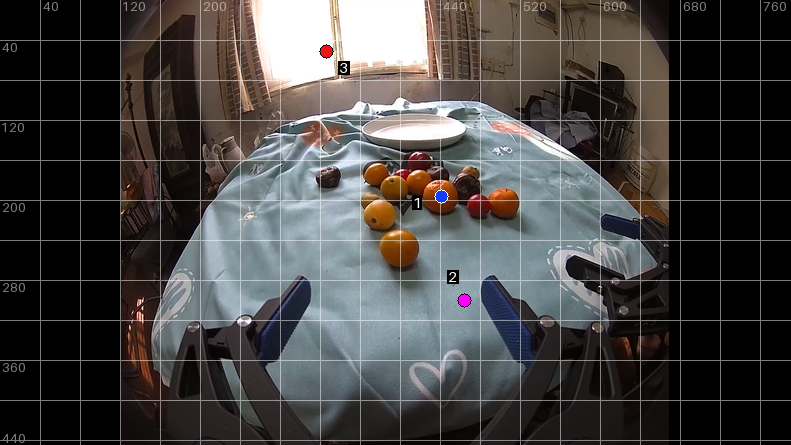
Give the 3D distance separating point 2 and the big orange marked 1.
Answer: Best guess: 13.4 cm.
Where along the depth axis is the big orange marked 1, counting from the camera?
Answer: Roughly 25.8 cm.
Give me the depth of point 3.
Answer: It's roughly 90.9 cm from the lens.
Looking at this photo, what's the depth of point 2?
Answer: Looks like 17.1 cm.
